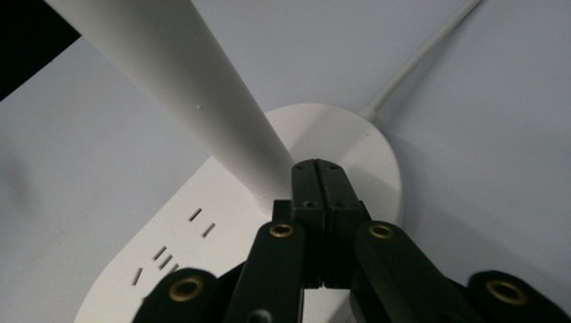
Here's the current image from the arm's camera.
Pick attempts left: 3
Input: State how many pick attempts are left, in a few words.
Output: 3 pick attempts
Input: Is the lamp stem at pixel x=182, y=88 in front of pixel x=234, y=61, as seen from the camera?
Output: Yes
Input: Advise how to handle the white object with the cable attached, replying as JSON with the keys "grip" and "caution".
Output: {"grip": "close the jaws around the upright post", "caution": "avoid pulling on the cable"}
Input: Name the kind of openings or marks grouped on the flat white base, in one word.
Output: Slots
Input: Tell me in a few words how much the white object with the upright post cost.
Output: Can't tell from the photo.
Input: How far from the camera would you say pixel x=435, y=30 is?
Output: I'd say 7.3 inches.
